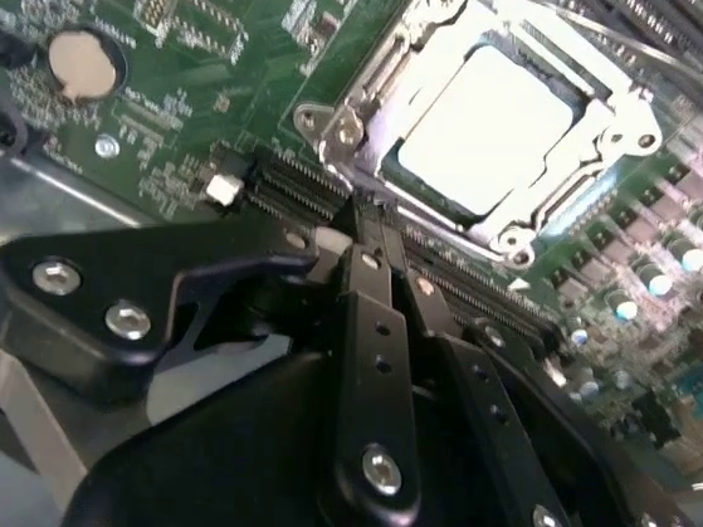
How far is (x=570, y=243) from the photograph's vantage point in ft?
0.606

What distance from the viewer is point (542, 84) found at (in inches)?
5.72

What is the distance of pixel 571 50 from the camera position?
0.146 m

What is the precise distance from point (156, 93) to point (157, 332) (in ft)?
0.367

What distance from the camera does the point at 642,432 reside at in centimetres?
23.1

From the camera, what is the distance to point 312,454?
68 millimetres

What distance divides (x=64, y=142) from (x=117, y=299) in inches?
4.80

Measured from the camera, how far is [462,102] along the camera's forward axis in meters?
0.148

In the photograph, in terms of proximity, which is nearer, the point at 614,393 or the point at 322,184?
the point at 322,184

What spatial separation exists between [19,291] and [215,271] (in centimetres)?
3.3

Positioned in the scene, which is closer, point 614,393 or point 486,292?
point 486,292

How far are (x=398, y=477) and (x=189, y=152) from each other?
0.136m

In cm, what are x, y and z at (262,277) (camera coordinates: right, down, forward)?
(-1.9, 0.3, 10.4)

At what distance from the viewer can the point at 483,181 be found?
0.535 ft

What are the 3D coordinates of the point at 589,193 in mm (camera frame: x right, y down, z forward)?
(81, -24, 173)

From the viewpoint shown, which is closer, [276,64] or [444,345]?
[444,345]

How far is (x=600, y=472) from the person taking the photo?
89 mm
